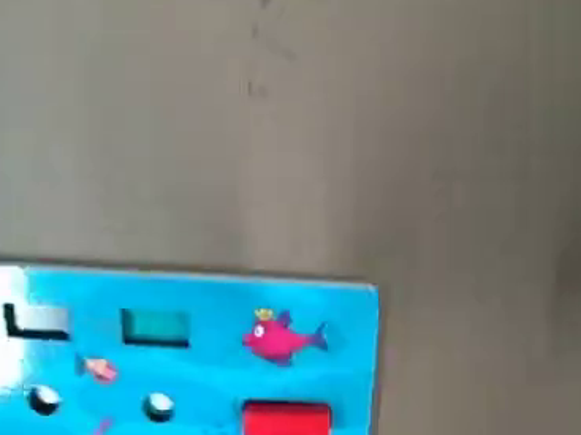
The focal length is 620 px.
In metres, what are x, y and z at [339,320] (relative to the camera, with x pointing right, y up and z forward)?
(0.018, -0.037, 0.217)

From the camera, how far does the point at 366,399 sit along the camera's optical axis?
224 millimetres

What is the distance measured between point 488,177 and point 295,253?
71 millimetres

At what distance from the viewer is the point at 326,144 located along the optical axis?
20.8 cm

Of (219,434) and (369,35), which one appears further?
(219,434)

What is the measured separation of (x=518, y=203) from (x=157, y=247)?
0.416 feet

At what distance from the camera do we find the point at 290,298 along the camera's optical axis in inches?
8.53

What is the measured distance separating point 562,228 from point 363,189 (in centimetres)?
7.1

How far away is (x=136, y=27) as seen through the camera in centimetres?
20.5

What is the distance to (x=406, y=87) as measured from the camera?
203 mm

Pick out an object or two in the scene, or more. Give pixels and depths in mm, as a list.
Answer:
- red bar (288, 424): 221 mm

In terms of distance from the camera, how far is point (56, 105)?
212 mm

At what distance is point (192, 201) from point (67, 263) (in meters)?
0.052

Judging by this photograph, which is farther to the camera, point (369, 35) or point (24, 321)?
point (24, 321)

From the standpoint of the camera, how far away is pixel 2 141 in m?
0.215

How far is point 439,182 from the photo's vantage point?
209 mm

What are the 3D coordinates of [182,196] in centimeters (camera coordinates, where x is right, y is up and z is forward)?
(-3.7, 0.7, 21.5)
